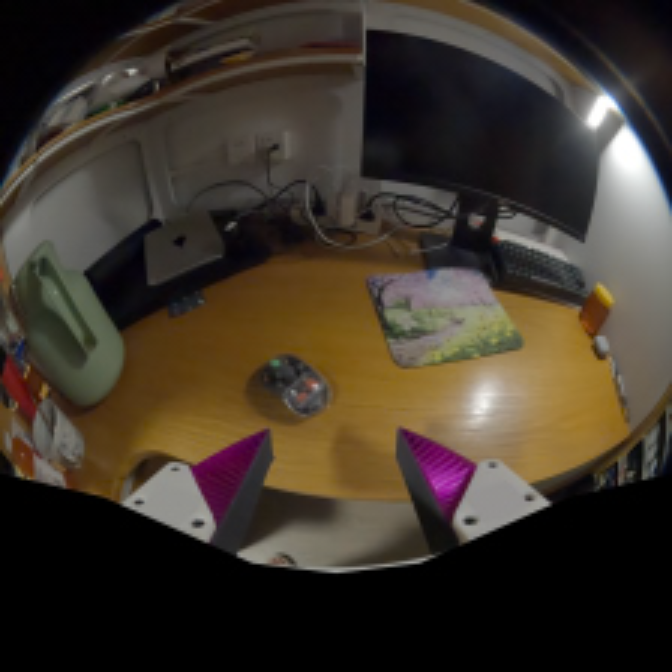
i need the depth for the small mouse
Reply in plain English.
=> The small mouse sits 0.307 m from the camera.
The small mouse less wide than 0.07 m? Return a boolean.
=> True
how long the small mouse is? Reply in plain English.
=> End to end, the small mouse spans about 0.086 m.
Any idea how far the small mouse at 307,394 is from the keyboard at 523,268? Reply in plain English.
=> The vector from the small mouse at 307,394 to the keyboard at 523,268 has a length of 0.532 m.
